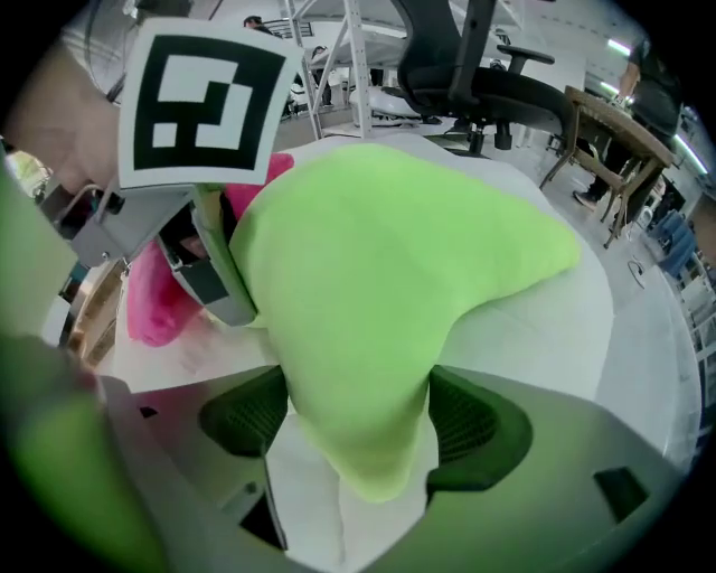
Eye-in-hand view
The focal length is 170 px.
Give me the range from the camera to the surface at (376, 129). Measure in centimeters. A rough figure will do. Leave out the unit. 71
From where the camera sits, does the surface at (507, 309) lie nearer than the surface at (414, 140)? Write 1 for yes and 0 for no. 1
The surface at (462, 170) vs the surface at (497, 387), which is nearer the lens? surface at (497, 387)
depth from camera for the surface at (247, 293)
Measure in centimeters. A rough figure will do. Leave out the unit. 12
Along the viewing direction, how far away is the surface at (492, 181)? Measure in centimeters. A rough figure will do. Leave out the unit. 20
